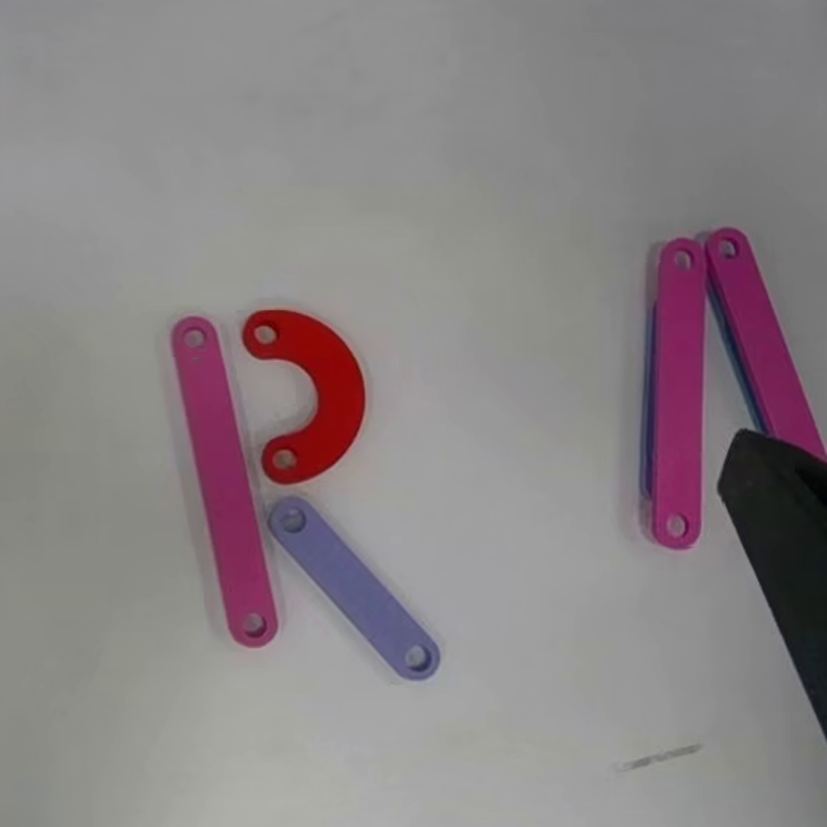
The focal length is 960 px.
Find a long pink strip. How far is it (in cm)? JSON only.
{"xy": [683, 257], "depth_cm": 40.0}
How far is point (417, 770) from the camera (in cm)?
36.3
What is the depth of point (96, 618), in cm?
35.5
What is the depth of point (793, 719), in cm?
38.6
